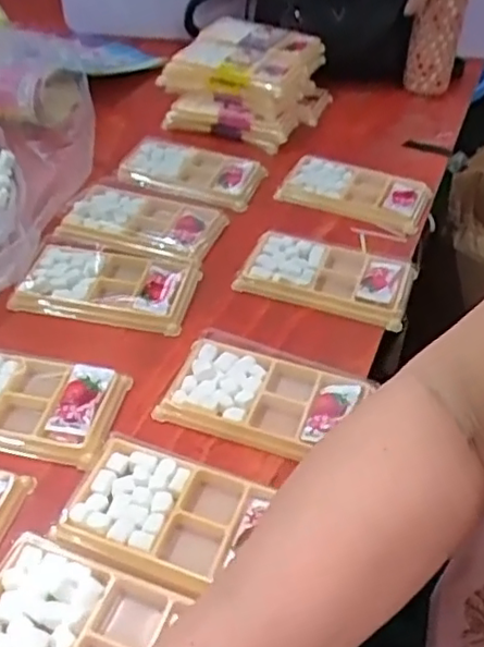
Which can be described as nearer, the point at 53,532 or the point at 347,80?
the point at 53,532

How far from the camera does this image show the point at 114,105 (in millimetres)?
813

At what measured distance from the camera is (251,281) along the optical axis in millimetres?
547

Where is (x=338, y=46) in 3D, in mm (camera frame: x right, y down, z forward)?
(121, -345, 850)

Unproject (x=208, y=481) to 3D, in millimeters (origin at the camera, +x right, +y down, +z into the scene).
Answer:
(-21, 97, 402)

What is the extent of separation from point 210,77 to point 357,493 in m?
0.566

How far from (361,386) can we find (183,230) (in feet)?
0.758

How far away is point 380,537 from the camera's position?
26.9cm

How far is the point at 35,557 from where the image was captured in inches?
13.83

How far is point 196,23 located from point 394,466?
0.791m

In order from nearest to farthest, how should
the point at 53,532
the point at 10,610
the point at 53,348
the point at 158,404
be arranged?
the point at 10,610 < the point at 53,532 < the point at 158,404 < the point at 53,348

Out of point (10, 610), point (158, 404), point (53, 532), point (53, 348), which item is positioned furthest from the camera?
point (53, 348)

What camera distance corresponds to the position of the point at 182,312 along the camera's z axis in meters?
0.513

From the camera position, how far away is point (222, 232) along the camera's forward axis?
0.608 meters

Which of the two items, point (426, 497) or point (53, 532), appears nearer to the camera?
point (426, 497)

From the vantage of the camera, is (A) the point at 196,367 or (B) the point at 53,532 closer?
(B) the point at 53,532

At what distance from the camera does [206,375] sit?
455 millimetres

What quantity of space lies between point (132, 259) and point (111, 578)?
11.38 inches

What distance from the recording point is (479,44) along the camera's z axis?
0.901 metres

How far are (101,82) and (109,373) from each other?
0.493m

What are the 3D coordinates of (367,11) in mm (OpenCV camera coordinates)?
(157, -390, 857)

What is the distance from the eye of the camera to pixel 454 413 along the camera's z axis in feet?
1.026

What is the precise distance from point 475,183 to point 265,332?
31.3cm
